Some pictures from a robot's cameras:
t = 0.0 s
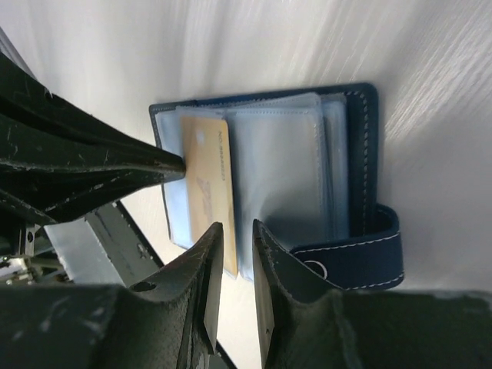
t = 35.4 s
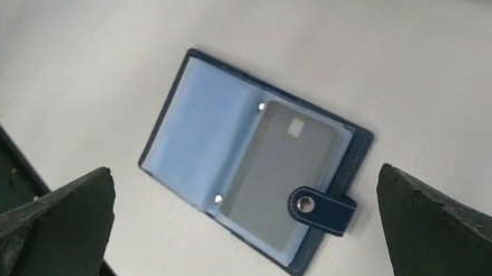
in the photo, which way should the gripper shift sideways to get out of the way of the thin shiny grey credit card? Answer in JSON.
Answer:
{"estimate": "left"}
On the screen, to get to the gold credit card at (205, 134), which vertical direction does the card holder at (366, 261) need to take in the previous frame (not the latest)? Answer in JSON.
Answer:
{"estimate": "up"}
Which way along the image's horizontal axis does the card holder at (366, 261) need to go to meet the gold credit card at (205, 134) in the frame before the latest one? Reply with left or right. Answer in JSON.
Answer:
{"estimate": "left"}
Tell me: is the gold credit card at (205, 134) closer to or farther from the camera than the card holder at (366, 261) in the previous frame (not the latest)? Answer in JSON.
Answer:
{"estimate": "farther"}
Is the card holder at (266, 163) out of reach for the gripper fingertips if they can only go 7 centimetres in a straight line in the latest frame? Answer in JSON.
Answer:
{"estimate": true}
